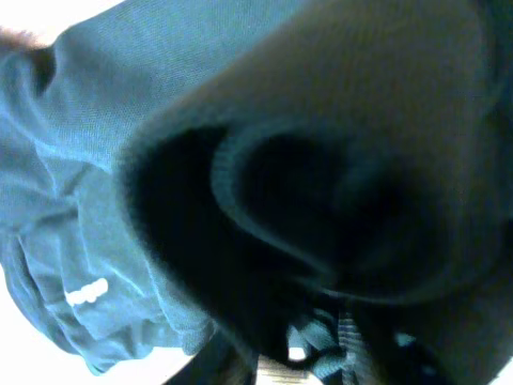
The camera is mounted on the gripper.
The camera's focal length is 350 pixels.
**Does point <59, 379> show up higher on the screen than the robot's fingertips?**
no

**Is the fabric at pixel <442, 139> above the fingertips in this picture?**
yes

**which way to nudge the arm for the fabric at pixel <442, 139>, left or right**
right

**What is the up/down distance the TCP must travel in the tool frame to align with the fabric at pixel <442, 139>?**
up: 0.051 m

